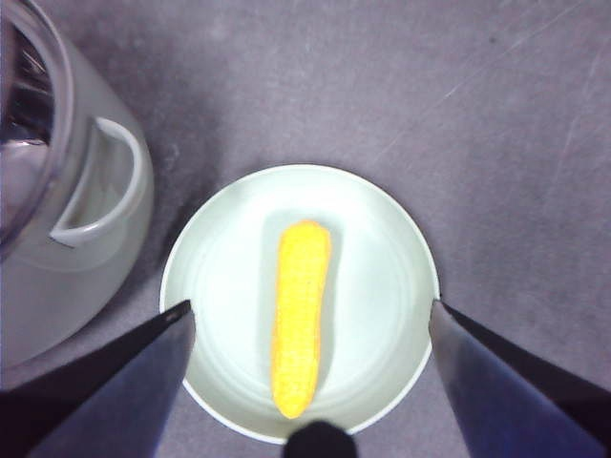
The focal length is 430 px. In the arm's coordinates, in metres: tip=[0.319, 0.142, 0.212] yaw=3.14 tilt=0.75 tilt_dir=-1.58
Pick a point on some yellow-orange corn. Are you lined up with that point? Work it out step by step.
Yellow-orange corn: at (301, 316)
Going straight down, the gripper lands at: (309, 357)
Error right in the picture: about -0.005 m
Error up in the picture: about 0.026 m
Picture right, in the arm's axes = (cos(yaw), sin(yaw)) = (cos(3.14), sin(3.14)) = (-1.000, 0.002)
Picture up, in the arm's axes = (-sin(yaw), cos(yaw)) = (-0.002, -1.000)
Move = error right * picture right + error up * picture up = -0.005 * (-1.000, 0.002) + 0.026 * (-0.002, -1.000) = (0.005, -0.026) m
New position = tip + move = (0.319, 0.142) + (0.005, -0.026) = (0.324, 0.116) m
Distance to move = sqrt(0.005^2 + (-0.026)^2) = 0.026 m
Lined up (within 0.02 m)? 0.026 >= 0.02, so no
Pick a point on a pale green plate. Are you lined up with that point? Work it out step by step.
Pale green plate: at (215, 243)
Going straight down, the gripper lands at: (309, 357)
Error right in the picture: about -0.074 m
Error up in the picture: about 0.086 m
Picture right, in the arm's axes = (cos(yaw), sin(yaw)) = (cos(3.14), sin(3.14)) = (-1.000, 0.002)
Picture up, in the arm's axes = (-sin(yaw), cos(yaw)) = (-0.002, -1.000)
Move = error right * picture right + error up * picture up = -0.074 * (-1.000, 0.002) + 0.086 * (-0.002, -1.000) = (0.074, -0.086) m
New position = tip + move = (0.319, 0.142) + (0.074, -0.086) = (0.393, 0.056) m
Distance to move = sqrt(0.074^2 + (-0.086)^2) = 0.113 m
Lined up (within 0.02 m)? 0.113 >= 0.02, so no
